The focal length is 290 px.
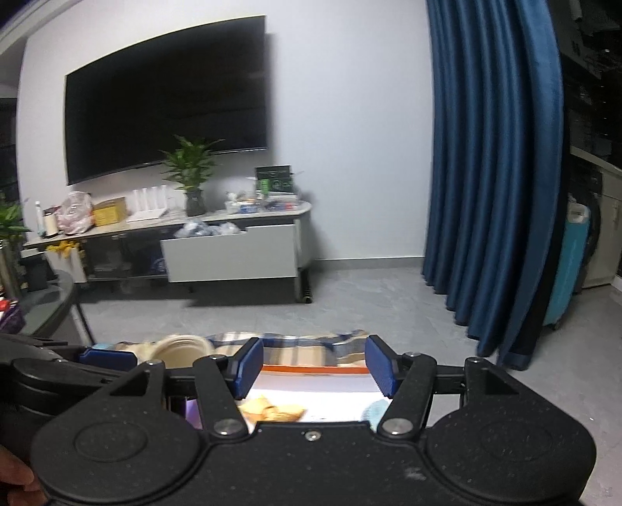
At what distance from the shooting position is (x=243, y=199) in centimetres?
135.6

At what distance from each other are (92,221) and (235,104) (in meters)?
1.080

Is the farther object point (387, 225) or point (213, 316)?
point (387, 225)

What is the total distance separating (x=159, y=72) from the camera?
1.199m

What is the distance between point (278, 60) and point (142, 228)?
1.166m

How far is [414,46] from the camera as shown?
49.41 inches

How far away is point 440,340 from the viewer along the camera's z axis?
1105 millimetres

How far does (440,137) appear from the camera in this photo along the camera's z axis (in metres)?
1.276

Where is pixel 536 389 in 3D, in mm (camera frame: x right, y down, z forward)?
(812, 425, 752)

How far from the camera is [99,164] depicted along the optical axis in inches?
54.06

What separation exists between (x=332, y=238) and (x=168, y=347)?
1.460 metres

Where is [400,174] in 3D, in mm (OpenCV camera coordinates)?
(509, -575, 1573)

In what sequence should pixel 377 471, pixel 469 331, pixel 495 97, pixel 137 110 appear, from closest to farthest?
pixel 377 471, pixel 495 97, pixel 469 331, pixel 137 110

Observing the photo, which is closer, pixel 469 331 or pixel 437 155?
pixel 469 331

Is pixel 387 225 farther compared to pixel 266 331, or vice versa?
pixel 387 225

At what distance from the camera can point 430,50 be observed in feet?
4.119

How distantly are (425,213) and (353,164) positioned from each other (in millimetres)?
545

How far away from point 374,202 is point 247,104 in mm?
920

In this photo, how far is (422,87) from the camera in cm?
135.7

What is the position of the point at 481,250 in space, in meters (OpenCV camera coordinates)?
(0.679, -0.088, 1.031)

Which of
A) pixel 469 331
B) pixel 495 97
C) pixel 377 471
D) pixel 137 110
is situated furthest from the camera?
pixel 137 110

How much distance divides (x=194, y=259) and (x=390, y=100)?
1.352 m

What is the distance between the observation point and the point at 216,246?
1.195m
